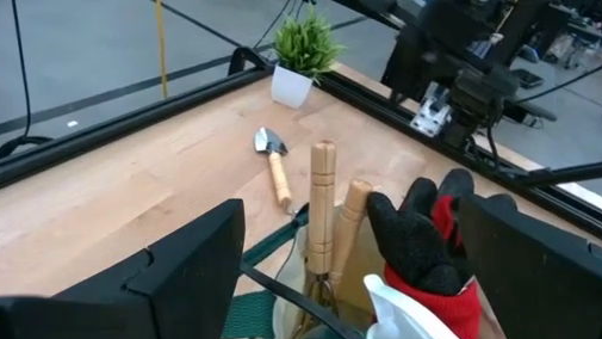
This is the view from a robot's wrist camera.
Operator: In the direction the gripper is pointing, how far off is the light wooden handle located at (x=277, y=167) (centimeters)? Answer in JSON.
Robot: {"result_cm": 37.7}
Operator: Check whether the light wooden handle located at (x=277, y=167) lies right of the TCP. Answer in JSON.
Robot: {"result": false}
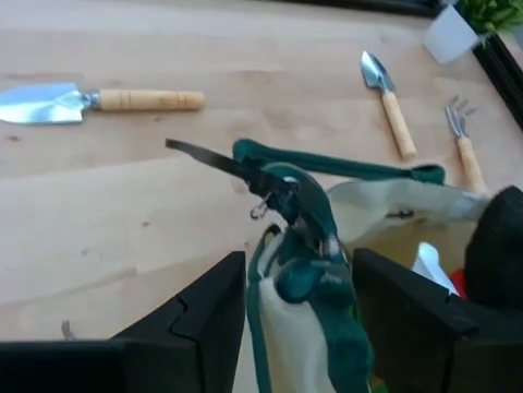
Operator: In the direction the gripper is pointing, how far off is the trowel located at (x=37, y=104) (centimeters)? Answer in JSON.
Robot: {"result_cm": 18.9}
Operator: Check whether the trowel located at (x=37, y=104) lies right of the TCP. Answer in JSON.
Robot: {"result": false}
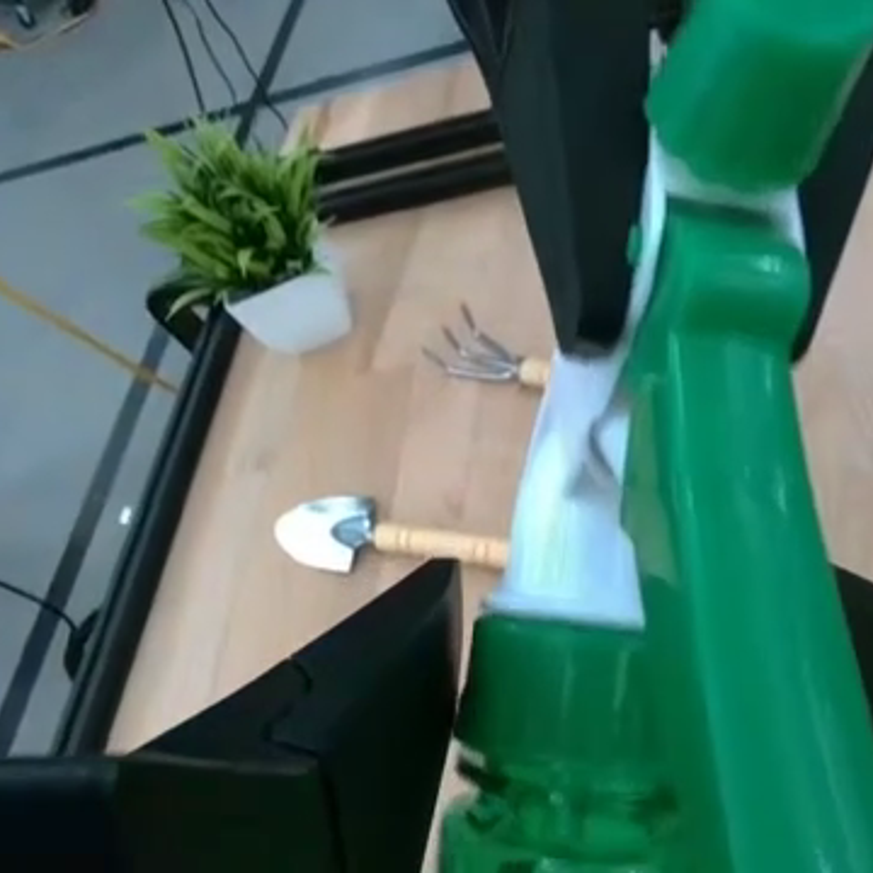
Operator: In the direction the gripper is pointing, how far off is the trowel located at (x=328, y=525) (centimeters)? Answer in JSON.
Robot: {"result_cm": 32.5}
Operator: Check whether the trowel located at (x=328, y=525) lies right of the TCP. Answer in JSON.
Robot: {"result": false}
